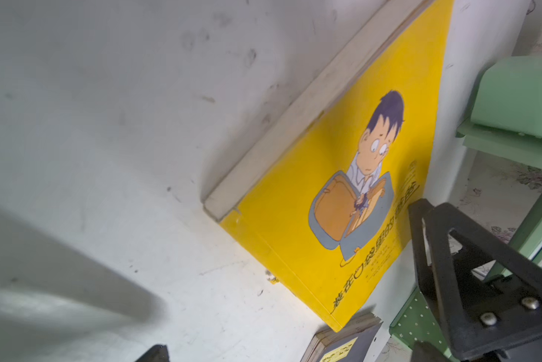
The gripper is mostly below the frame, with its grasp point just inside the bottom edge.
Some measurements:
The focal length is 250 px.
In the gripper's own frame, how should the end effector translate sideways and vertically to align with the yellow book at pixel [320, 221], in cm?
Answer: Right 1.5 centimetres / up 2.5 centimetres
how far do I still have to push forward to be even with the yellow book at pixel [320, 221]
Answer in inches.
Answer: About 2.2 inches
